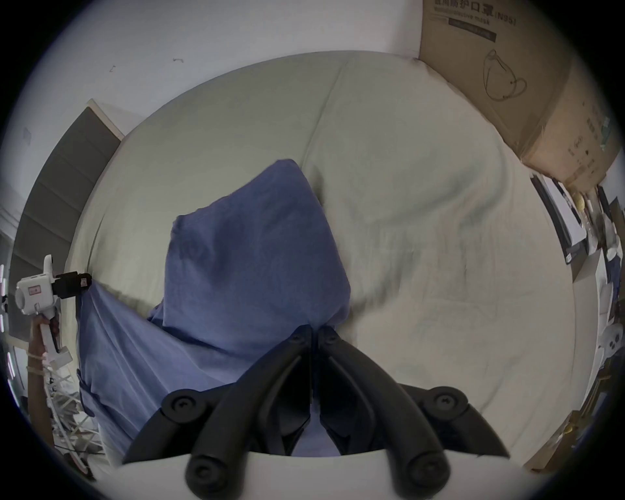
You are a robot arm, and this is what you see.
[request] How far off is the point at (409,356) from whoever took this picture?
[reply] 0.123 metres.
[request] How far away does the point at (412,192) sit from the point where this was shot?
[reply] 0.169 metres.
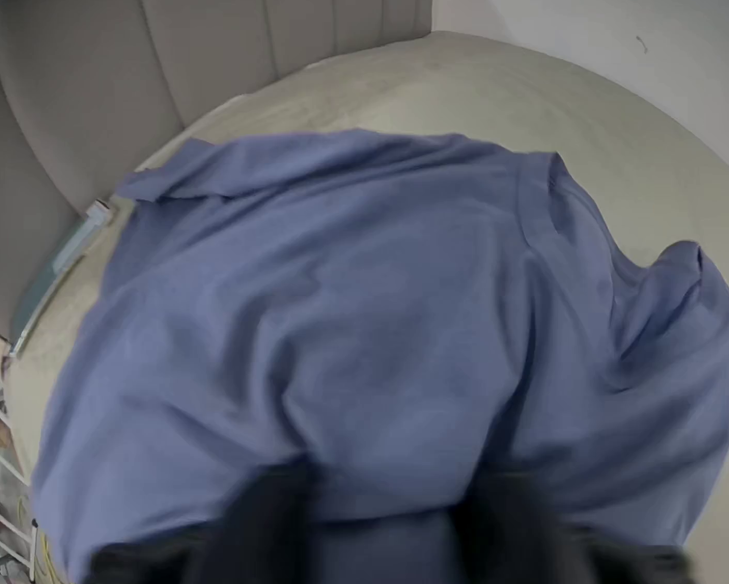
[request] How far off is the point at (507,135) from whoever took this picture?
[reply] 0.276 metres.
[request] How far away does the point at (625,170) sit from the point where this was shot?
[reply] 0.256 metres.
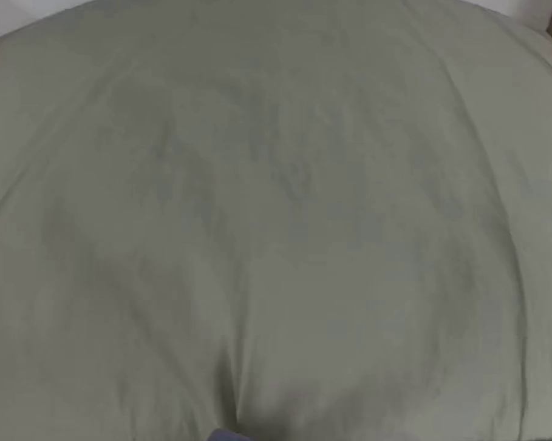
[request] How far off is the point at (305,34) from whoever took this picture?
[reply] 0.316 metres.
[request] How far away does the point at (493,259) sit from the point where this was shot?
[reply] 0.138 metres.
